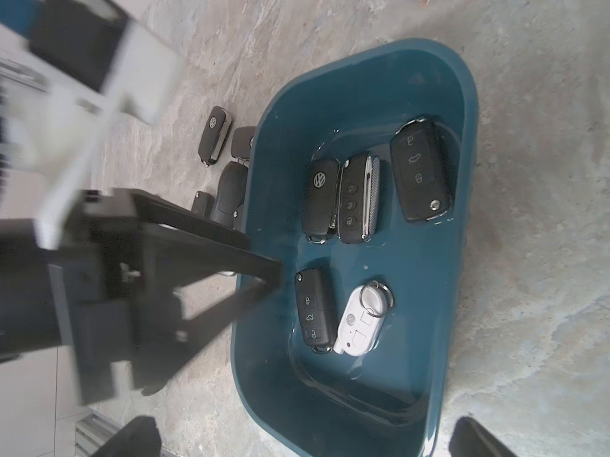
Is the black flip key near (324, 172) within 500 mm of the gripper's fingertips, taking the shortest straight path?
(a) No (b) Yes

(b) Yes

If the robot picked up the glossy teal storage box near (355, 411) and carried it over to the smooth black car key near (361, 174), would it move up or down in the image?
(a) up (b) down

(a) up

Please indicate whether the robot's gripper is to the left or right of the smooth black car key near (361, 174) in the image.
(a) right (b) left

(b) left

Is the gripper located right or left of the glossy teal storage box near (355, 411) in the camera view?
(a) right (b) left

(b) left

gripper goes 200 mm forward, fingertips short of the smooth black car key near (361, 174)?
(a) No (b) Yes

(a) No

